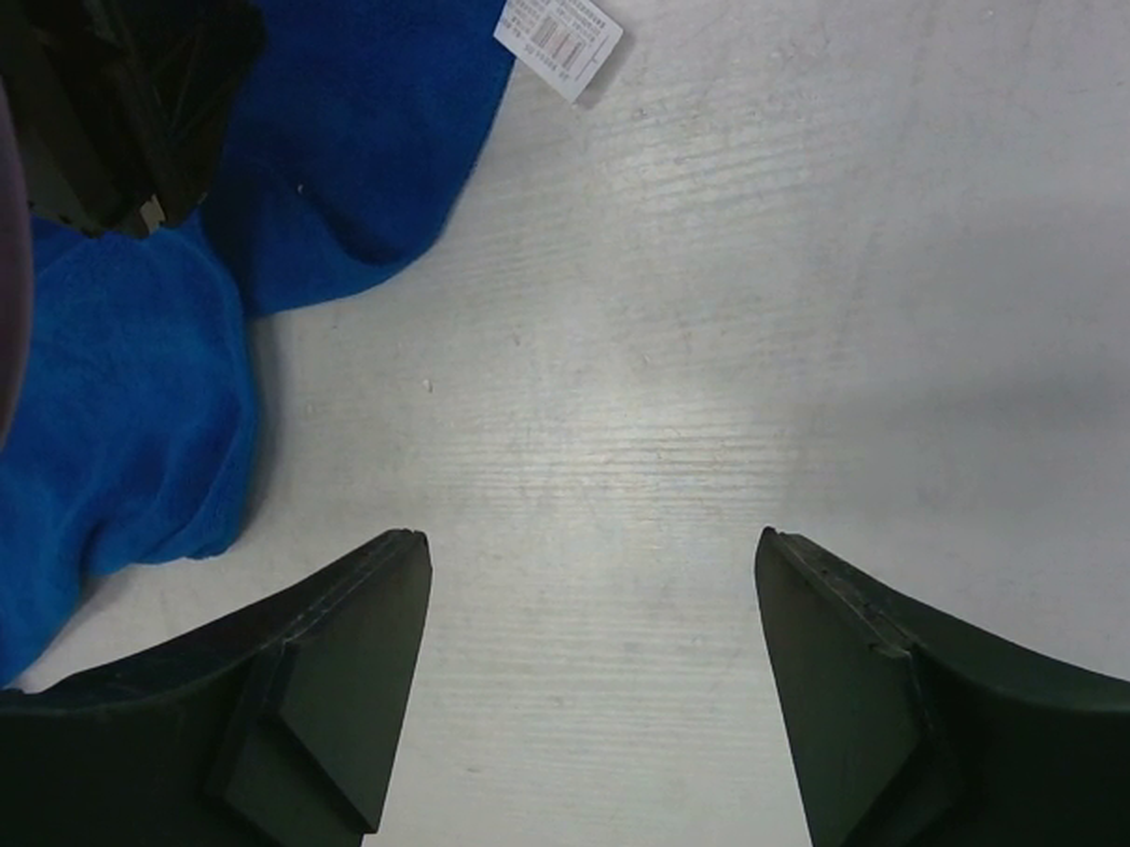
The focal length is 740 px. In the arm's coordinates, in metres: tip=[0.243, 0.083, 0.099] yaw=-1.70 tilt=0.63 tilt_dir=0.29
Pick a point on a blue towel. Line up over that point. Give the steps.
Blue towel: at (370, 97)
Where the gripper would land: (672, 415)
Offset right in the picture ≈ -0.105 m
Offset up in the picture ≈ 0.100 m
Picture right, in the arm's axes = (cos(yaw), sin(yaw)) = (cos(-1.70), sin(-1.70)) = (-0.129, -0.992)
Picture up, in the arm's axes = (-sin(yaw), cos(yaw)) = (0.992, -0.129)
Move = offset right × picture right + offset up × picture up = -0.105 × (-0.129, -0.992) + 0.100 × (0.992, -0.129) = (0.113, 0.091) m
Goal = tip + move = (0.243, 0.083) + (0.113, 0.091) = (0.356, 0.174) m
Distance to move = √(0.113² + 0.091²) = 0.145 m
Lined up to begin with (within 0.02 m)? 0.145 ≥ 0.02, so no
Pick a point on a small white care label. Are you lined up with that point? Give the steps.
Small white care label: at (565, 38)
Where the gripper would land: (672, 415)
Offset right in the picture ≈ -0.036 m
Offset up in the picture ≈ 0.114 m
Picture right, in the arm's axes = (cos(yaw), sin(yaw)) = (cos(-1.70), sin(-1.70)) = (-0.129, -0.992)
Picture up, in the arm's axes = (-sin(yaw), cos(yaw)) = (0.992, -0.129)
Move = offset right × picture right + offset up × picture up = -0.036 × (-0.129, -0.992) + 0.114 × (0.992, -0.129) = (0.118, 0.021) m
Goal = tip + move = (0.243, 0.083) + (0.118, 0.021) = (0.361, 0.104) m
Distance to move = √(0.118² + 0.021²) = 0.120 m
Lined up (within 0.02 m)? 0.120 ≥ 0.02, so no
